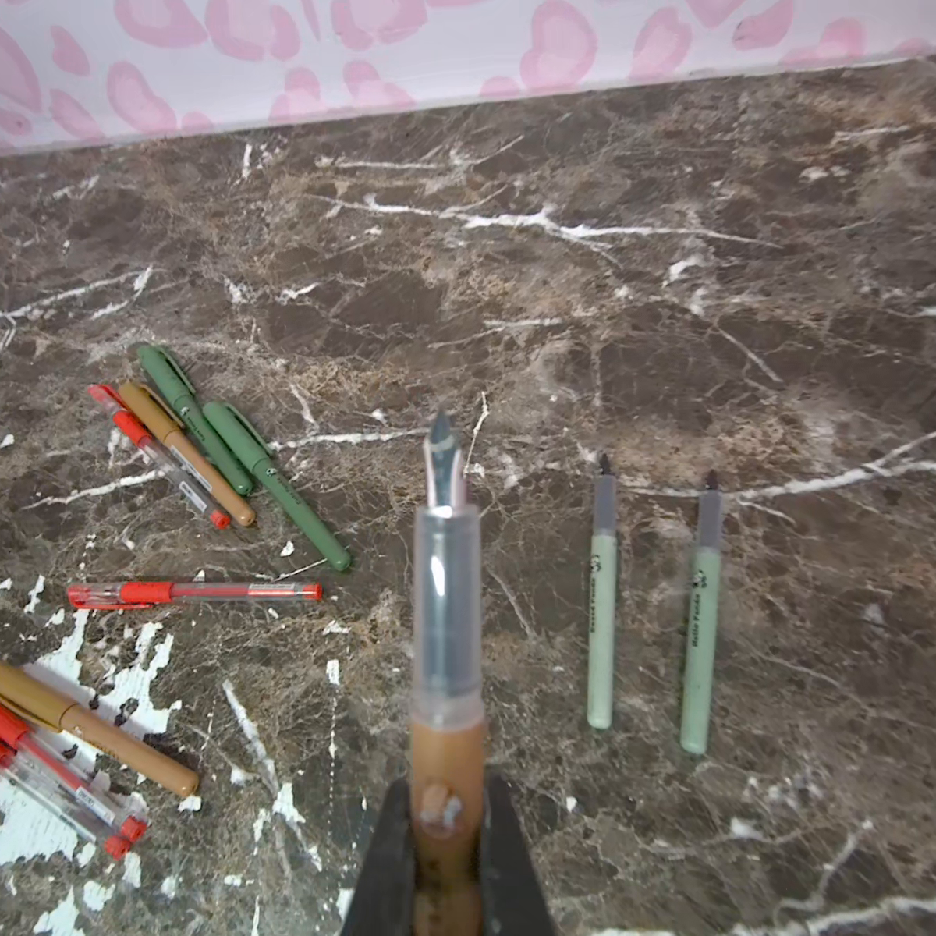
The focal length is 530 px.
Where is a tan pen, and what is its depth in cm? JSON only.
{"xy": [144, 404], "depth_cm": 33.8}
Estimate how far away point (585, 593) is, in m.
0.257
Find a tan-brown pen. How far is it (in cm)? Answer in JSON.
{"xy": [446, 778], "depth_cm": 7.8}
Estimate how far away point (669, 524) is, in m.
0.264
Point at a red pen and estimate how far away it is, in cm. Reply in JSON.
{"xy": [103, 596], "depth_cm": 29.4}
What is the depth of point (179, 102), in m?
0.486
